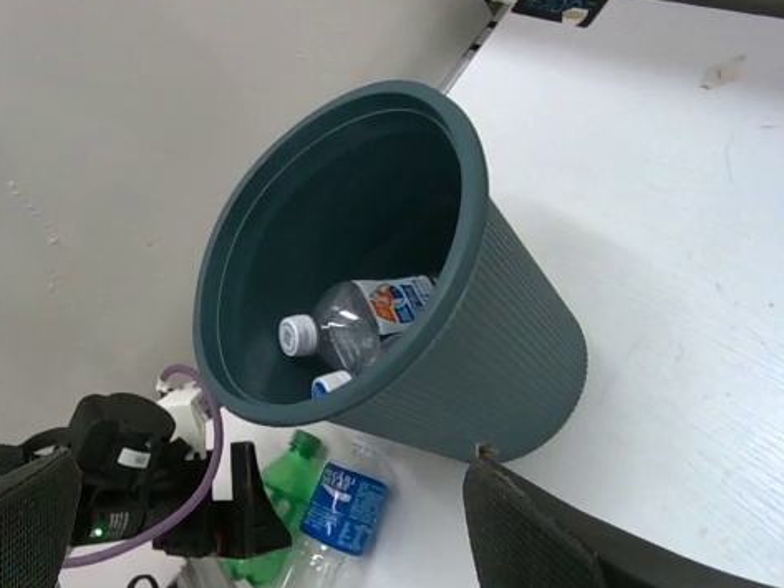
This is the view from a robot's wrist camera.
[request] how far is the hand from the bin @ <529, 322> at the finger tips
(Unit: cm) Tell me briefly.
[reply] Estimated at 31.8 cm.
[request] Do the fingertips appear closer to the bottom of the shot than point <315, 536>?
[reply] No.
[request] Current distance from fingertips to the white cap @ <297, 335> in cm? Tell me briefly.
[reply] roughly 33.6 cm
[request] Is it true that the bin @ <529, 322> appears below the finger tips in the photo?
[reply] No.
